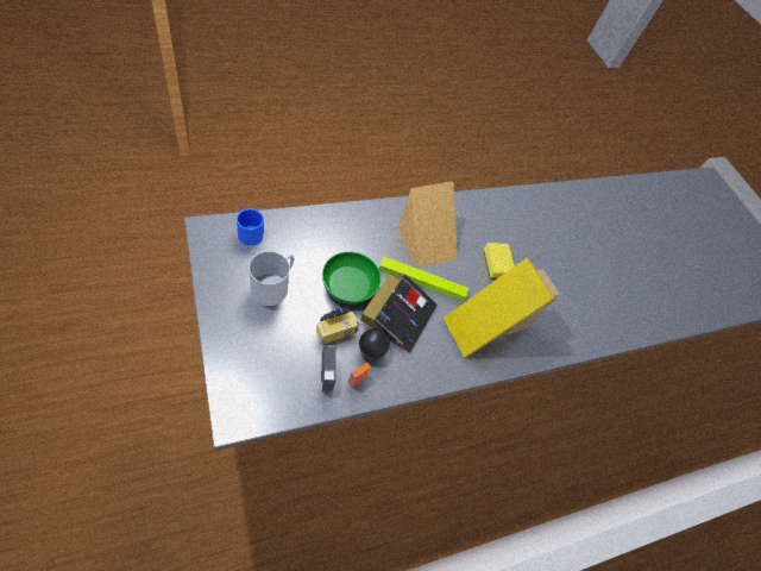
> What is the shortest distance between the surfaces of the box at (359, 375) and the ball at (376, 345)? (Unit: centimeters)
About 2.3 cm.
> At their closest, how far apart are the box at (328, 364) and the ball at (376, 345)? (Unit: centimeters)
About 5.5 cm.
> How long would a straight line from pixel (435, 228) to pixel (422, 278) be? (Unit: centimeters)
About 13.2 cm.
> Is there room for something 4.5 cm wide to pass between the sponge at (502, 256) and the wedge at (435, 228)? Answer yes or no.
Yes.
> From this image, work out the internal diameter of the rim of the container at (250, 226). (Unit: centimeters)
About 5.6 cm.
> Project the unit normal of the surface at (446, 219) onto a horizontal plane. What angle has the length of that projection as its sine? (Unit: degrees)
About 49 degrees.
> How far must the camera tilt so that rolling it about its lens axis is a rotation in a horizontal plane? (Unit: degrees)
About 34 degrees.
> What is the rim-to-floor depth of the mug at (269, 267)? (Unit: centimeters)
About 8.8 cm.
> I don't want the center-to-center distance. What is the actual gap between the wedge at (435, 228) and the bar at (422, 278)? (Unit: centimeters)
About 1.7 cm.
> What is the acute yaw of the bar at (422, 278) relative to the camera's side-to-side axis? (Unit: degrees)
About 17 degrees.
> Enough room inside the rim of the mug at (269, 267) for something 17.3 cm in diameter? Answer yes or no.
No.
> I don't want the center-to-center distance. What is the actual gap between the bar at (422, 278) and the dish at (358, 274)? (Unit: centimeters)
About 1.8 cm.
